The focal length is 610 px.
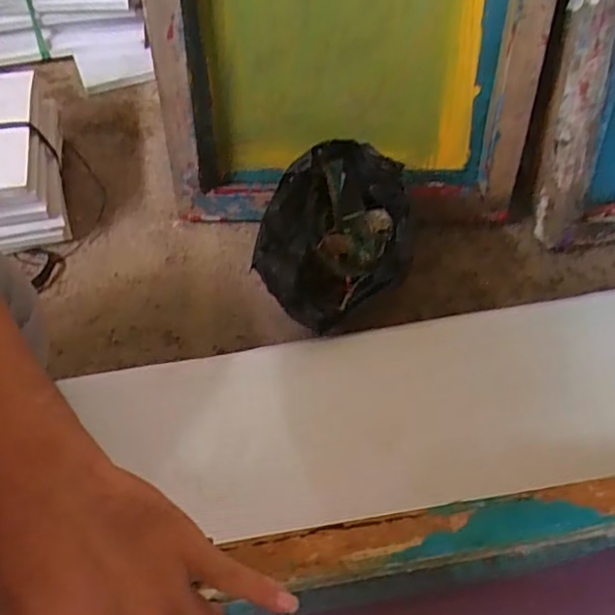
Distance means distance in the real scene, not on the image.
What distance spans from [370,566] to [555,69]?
1.495 feet

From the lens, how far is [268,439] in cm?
48.9

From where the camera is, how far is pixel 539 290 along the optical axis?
0.622 meters

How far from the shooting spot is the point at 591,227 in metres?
0.621

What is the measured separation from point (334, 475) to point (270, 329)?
172mm

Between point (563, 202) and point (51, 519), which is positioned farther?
point (563, 202)

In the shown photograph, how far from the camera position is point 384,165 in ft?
1.838

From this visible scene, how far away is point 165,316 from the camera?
0.611m

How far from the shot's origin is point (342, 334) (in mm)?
564

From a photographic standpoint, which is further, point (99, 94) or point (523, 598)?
point (99, 94)

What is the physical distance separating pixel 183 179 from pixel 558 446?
1.440 ft

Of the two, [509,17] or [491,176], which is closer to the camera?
[509,17]

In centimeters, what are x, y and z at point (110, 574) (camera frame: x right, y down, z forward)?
(-9.6, 13.0, 29.7)

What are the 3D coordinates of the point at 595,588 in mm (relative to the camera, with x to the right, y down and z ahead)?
(194, 189, 411)

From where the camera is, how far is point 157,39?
21.85 inches

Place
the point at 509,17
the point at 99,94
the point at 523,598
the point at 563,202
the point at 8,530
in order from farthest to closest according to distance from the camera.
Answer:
the point at 99,94, the point at 563,202, the point at 509,17, the point at 523,598, the point at 8,530

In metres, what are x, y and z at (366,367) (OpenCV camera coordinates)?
(0.050, 0.051, 0.525)

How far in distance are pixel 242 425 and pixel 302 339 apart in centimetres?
11.0

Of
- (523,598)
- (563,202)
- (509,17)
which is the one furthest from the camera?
(563,202)

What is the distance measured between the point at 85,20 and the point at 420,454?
2.291 ft

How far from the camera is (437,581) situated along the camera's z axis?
0.420 m

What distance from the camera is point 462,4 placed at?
0.560 metres

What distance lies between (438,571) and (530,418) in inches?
5.62
